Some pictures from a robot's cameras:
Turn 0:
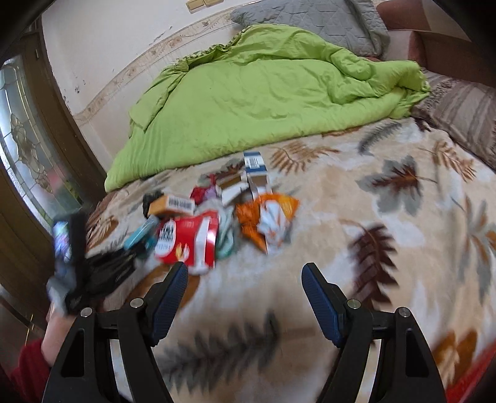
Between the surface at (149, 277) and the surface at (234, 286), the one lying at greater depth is the surface at (149, 277).
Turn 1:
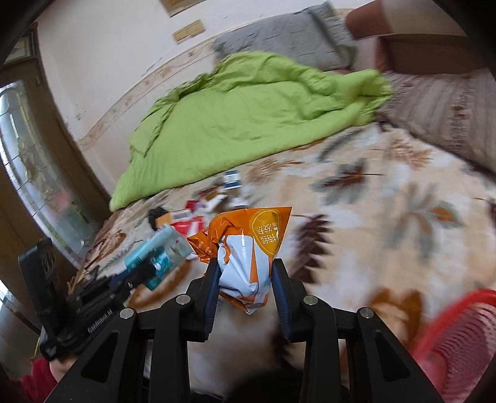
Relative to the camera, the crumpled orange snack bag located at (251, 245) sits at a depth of 4.5 inches.
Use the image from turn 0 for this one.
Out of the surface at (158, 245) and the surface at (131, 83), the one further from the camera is the surface at (131, 83).
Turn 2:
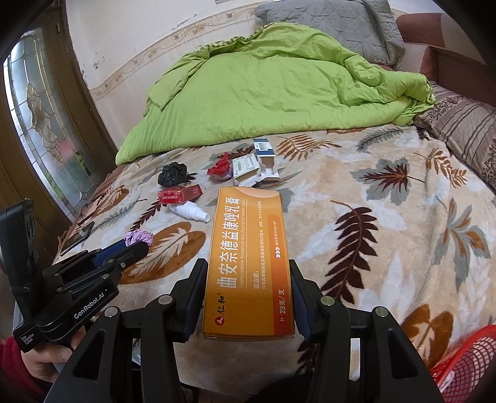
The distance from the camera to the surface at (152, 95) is 25.3 inches.
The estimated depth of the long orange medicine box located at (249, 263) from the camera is 3.9 inches.
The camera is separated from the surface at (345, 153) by 13.8 inches.
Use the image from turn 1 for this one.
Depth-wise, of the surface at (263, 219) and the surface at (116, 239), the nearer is the surface at (263, 219).
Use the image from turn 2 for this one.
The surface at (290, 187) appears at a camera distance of 12.3 inches.
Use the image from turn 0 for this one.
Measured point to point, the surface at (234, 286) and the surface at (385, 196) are 9.4 inches apart.
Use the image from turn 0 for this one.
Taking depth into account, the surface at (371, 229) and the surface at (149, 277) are 12.7 inches apart.
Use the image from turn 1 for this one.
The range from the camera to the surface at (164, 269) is 7.7 inches.
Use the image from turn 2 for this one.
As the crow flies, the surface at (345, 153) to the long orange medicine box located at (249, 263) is 14.3 inches.
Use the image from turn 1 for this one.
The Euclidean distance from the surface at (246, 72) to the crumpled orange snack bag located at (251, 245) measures 31.4 inches.
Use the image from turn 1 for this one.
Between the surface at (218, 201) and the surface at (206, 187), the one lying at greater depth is the surface at (206, 187).
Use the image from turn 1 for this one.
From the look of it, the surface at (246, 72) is 24.7 inches from the camera.
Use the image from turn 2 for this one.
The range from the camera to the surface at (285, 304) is 3.5 inches.
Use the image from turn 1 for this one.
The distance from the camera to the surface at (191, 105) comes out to 27.3 inches.
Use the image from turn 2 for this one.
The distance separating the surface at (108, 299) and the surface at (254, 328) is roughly 4.4 inches.
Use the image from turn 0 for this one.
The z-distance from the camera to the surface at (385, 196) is 8.6 inches.
